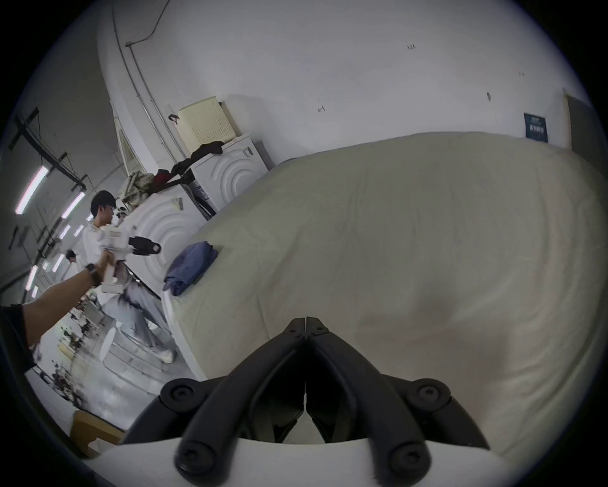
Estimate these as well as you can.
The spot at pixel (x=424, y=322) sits 16.4 cm from the camera.
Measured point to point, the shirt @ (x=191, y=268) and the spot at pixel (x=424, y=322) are 55.8 cm apart.
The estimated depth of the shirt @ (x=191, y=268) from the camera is 46.3 cm.
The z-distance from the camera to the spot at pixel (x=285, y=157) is 135.9 cm.
